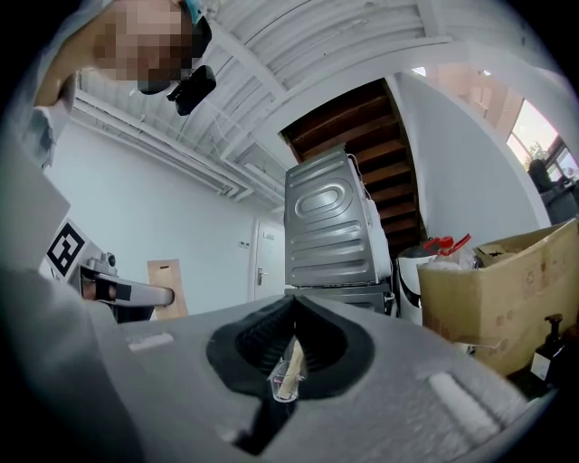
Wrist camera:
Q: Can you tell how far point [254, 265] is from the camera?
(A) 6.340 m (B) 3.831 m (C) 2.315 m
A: (C)
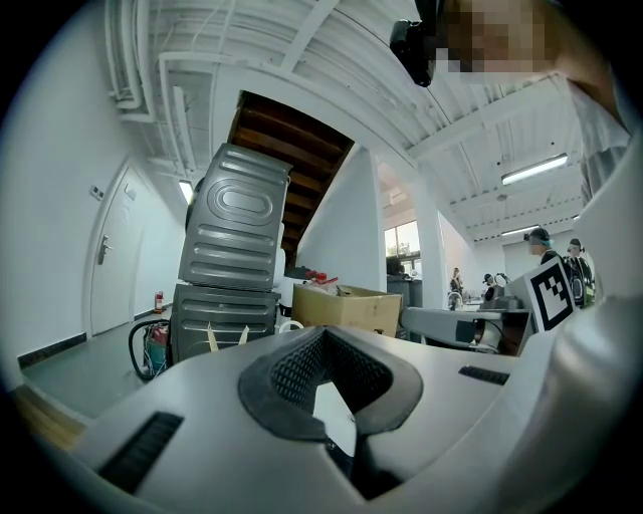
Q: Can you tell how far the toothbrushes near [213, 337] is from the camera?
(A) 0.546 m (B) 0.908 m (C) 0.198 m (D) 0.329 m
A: (D)
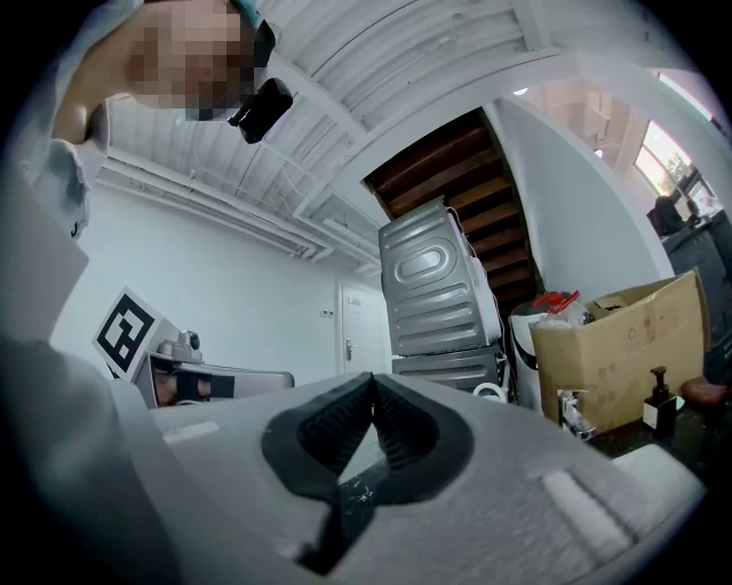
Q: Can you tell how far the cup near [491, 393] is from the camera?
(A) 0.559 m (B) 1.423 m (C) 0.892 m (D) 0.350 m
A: (D)
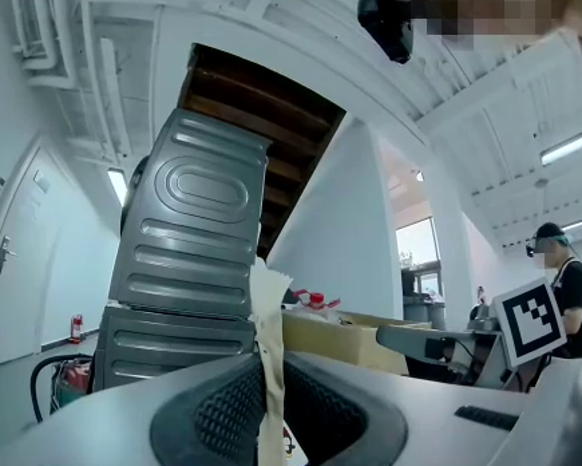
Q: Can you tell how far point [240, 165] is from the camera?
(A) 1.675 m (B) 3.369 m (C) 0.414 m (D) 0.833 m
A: (D)
